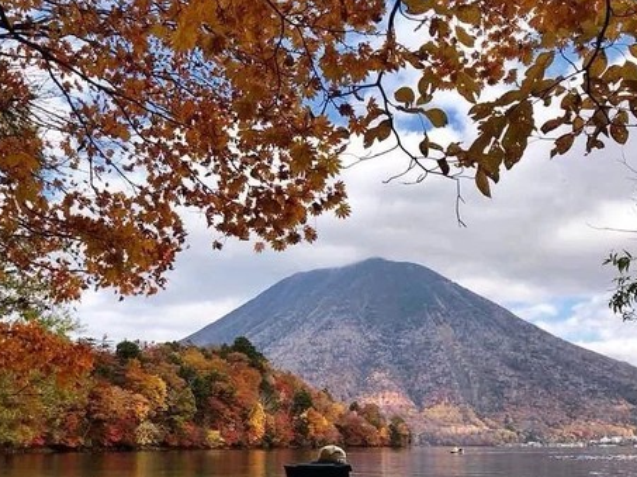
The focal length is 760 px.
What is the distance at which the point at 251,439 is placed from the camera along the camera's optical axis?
77.6 metres

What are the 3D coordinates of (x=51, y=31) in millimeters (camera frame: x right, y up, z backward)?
(-2133, 1650, -6020)

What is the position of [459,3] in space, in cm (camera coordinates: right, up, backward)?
(51, 86, -289)

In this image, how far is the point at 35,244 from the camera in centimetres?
779

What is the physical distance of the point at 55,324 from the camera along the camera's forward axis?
3805 centimetres

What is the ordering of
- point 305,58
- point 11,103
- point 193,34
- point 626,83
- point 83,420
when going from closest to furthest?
1. point 626,83
2. point 193,34
3. point 305,58
4. point 11,103
5. point 83,420

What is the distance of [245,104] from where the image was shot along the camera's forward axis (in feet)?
10.9

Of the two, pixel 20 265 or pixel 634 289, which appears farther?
pixel 634 289

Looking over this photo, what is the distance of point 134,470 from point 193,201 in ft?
111

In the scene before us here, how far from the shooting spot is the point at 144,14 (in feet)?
18.9

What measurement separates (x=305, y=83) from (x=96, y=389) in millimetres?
60159

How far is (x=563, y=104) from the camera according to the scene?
2.57 m

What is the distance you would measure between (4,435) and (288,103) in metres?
37.2

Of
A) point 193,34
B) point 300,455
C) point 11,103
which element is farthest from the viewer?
point 300,455

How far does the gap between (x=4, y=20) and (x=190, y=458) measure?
171 feet

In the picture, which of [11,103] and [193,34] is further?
[11,103]

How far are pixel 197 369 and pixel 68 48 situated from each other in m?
71.3

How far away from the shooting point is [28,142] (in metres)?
6.08

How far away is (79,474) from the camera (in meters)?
32.2

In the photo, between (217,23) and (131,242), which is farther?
(131,242)

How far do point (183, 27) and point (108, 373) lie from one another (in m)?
64.3

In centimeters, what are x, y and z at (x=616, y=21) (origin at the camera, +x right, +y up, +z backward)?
(100, 73, -271)

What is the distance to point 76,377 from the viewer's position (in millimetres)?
8431
